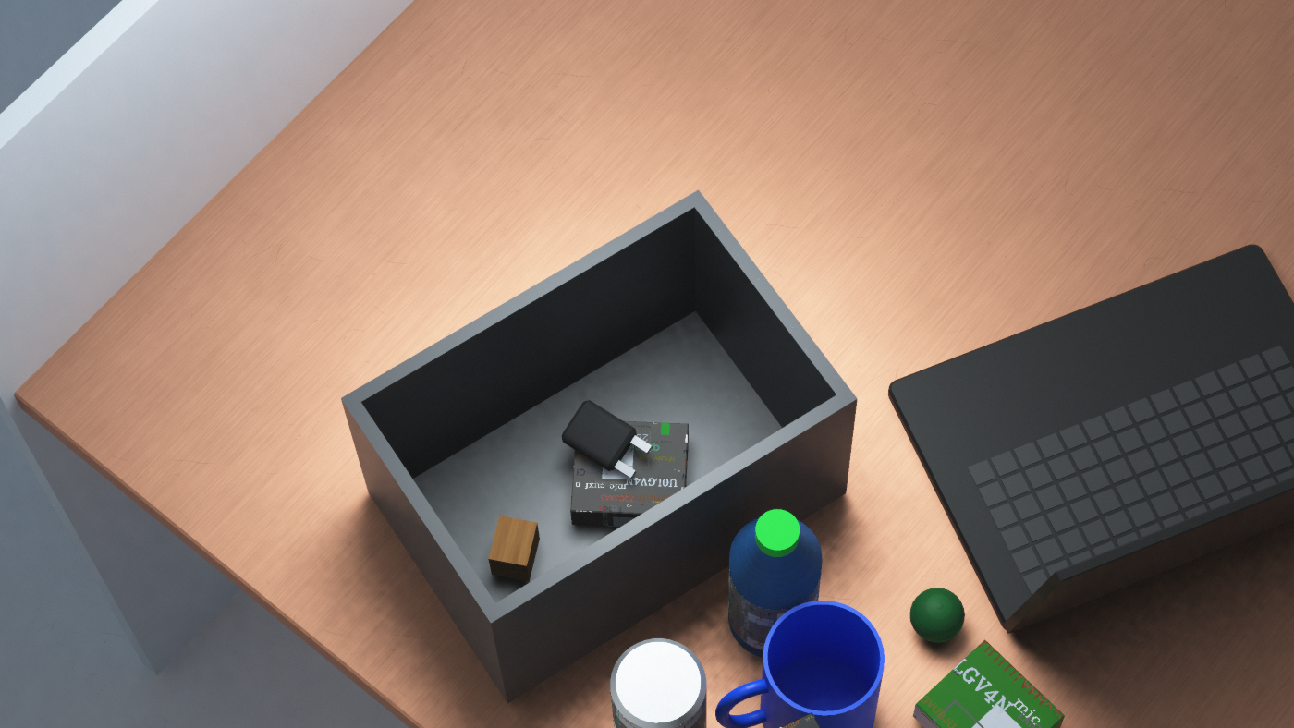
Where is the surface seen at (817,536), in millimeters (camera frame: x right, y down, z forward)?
(127, 129, 2021)

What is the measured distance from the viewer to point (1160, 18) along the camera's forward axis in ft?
7.25

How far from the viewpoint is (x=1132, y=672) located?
1.97m

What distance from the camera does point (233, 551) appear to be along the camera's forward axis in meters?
2.02

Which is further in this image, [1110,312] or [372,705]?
[372,705]

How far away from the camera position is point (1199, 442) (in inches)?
80.10

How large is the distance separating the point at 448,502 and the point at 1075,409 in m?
0.48

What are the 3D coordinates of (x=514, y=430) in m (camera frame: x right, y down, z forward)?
(-0.101, 0.051, 2.060)

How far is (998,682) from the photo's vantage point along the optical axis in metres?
1.94

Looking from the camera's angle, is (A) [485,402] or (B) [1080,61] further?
(B) [1080,61]

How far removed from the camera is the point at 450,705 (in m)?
1.97

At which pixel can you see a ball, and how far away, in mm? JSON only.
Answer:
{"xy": [937, 614], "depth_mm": 1951}

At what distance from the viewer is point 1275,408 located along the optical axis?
2.04 metres

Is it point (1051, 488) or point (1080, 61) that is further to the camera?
point (1080, 61)

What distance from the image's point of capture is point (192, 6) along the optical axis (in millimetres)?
1955

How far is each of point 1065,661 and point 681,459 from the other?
0.32m

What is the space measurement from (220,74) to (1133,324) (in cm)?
72.2

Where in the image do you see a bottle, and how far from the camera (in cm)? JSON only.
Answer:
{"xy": [770, 575], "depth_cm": 186.0}

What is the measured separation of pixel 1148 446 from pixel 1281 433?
0.10 metres
